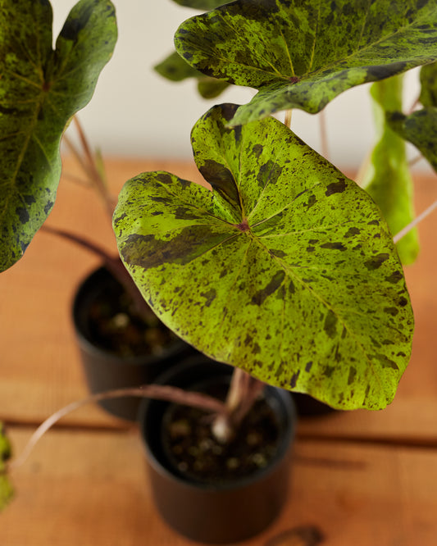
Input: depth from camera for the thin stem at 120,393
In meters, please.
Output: 0.578
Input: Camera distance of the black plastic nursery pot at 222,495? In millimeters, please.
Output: 607
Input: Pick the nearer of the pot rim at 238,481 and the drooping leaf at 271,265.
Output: drooping leaf
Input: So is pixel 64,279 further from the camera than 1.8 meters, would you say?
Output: no
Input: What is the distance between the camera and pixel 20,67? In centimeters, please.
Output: 54.6
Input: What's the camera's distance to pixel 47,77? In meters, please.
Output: 0.551
